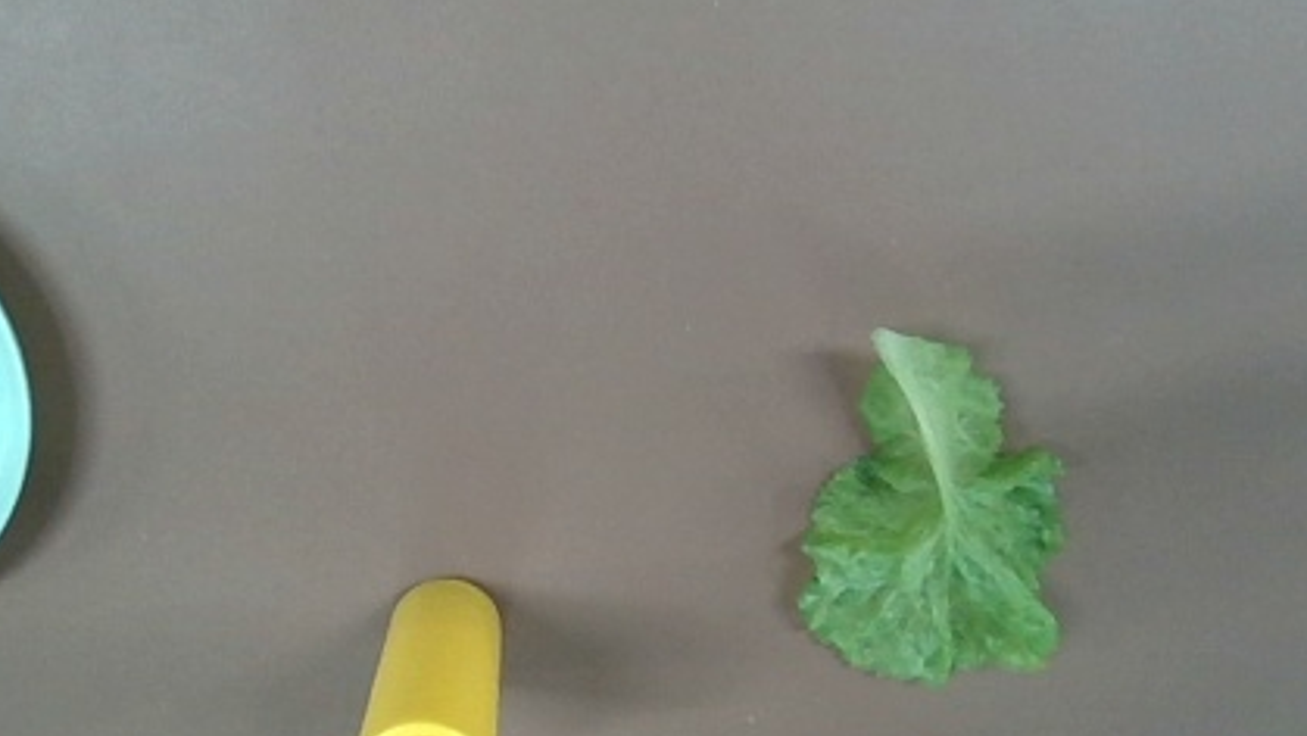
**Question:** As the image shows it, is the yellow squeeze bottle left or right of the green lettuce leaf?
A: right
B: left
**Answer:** B

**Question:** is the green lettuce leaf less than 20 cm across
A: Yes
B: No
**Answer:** A

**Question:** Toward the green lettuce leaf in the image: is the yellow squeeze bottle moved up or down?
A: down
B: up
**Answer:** B

